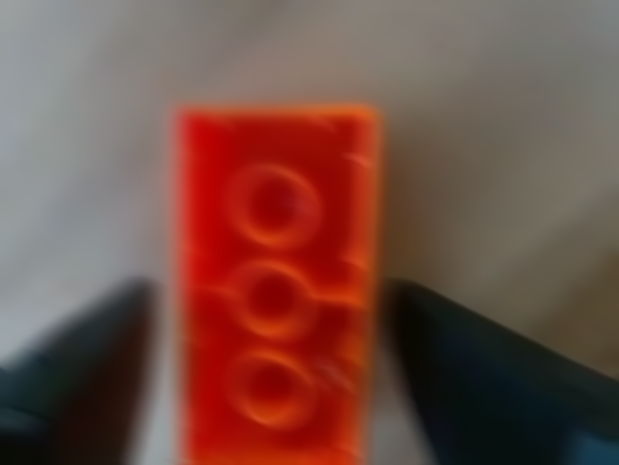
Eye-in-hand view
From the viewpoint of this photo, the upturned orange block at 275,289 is 96 mm away.
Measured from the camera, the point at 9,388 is 60 mm away.
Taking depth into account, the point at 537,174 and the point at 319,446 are 62 mm apart.
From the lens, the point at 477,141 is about 105 mm away.
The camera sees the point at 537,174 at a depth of 105 mm.
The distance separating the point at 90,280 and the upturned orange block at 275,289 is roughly 49 mm.
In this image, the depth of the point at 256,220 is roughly 92 mm.
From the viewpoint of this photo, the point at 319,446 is 99 mm away.
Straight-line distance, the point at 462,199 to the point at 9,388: 82 mm.
